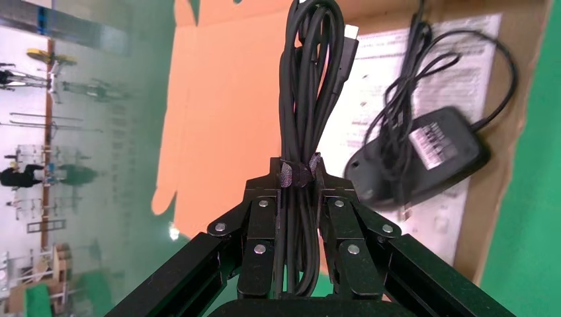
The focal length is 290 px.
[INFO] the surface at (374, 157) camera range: 240mm
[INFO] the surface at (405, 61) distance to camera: 229mm
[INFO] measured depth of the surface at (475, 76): 197mm
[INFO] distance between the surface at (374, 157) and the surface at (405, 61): 80mm
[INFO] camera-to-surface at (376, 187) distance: 238mm
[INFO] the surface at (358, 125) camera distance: 259mm
